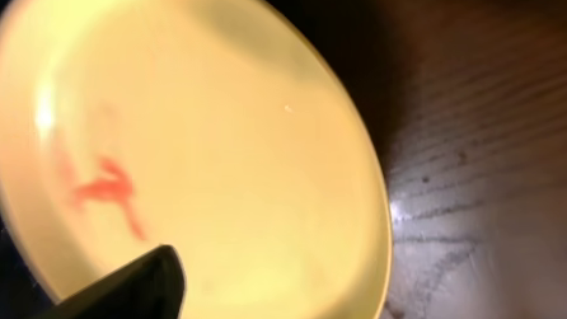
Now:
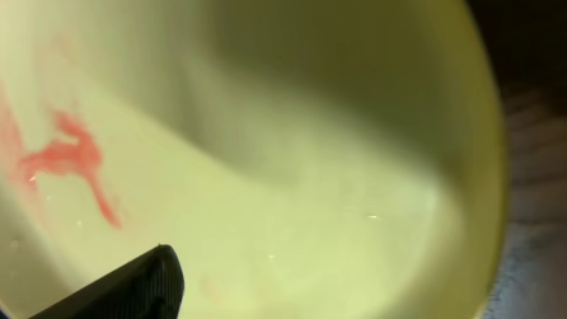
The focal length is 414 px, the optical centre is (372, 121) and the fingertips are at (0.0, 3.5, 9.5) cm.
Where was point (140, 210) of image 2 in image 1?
[162, 230]
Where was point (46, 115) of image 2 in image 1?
[94, 158]
